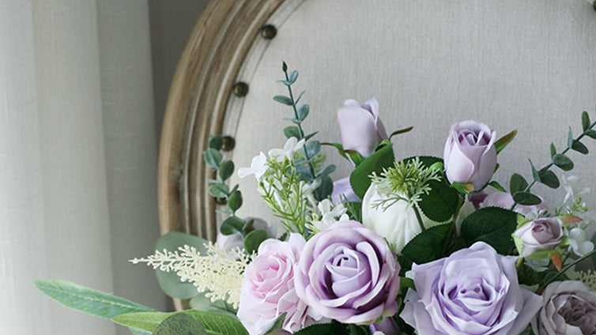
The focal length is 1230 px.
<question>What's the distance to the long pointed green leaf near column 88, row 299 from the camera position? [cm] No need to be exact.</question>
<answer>roughly 86cm</answer>
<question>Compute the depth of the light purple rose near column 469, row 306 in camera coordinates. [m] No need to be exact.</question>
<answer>roughly 0.75m</answer>
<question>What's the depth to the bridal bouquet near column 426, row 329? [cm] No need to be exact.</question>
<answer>roughly 77cm</answer>
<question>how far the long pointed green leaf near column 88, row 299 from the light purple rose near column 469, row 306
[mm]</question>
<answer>roughly 286mm</answer>
